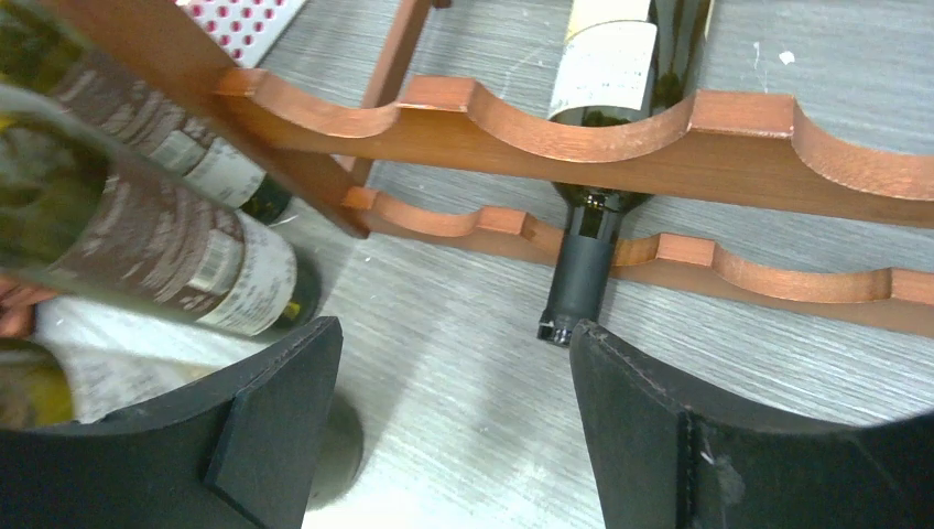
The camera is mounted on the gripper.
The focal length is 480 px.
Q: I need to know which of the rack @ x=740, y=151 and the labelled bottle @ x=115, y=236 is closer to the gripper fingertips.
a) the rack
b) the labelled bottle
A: a
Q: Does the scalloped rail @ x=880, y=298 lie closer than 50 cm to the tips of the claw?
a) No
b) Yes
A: b
